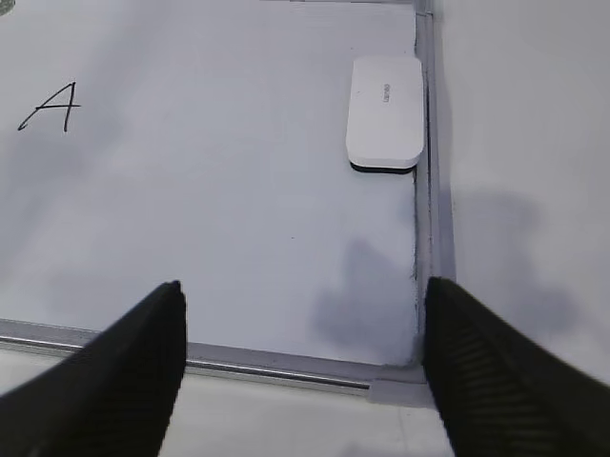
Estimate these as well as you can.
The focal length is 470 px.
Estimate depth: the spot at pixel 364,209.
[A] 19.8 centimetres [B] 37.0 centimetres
B
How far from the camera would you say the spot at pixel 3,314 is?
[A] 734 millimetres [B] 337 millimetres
B
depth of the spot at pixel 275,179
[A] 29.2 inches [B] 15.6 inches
B
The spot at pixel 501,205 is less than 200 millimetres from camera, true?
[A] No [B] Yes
A
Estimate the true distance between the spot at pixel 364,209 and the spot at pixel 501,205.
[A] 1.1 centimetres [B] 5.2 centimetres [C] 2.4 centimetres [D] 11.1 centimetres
D
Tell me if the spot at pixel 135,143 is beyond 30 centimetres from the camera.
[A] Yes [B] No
A
